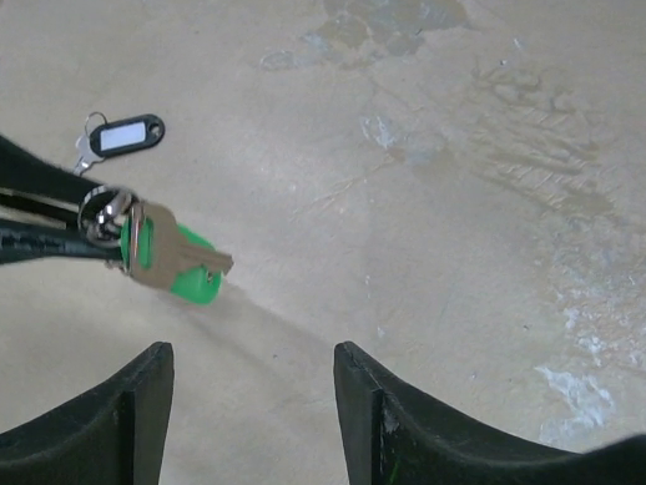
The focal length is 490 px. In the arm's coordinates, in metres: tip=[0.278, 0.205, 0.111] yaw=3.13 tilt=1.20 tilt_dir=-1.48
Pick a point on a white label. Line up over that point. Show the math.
White label: pixel (121, 136)
Going straight down, the gripper lands at: (306, 386)
Gap right in the picture ≈ -0.109 m
Gap up in the picture ≈ 0.155 m
Picture right, in the arm's axes = (cos(yaw), sin(yaw)) = (cos(3.13), sin(3.13)) = (-1.000, 0.012)
Picture up, in the arm's axes = (-sin(yaw), cos(yaw)) = (-0.012, -1.000)
Move = gap right * picture right + gap up * picture up = -0.109 * (-1.000, 0.012) + 0.155 * (-0.012, -1.000) = (0.107, -0.156) m
New position = tip + move = (0.278, 0.205) + (0.107, -0.156) = (0.385, 0.049) m
Distance to move = sqrt(0.107^2 + (-0.156)^2) = 0.189 m
Lined up before the move (within 0.02 m)? 0.189 >= 0.02, so no
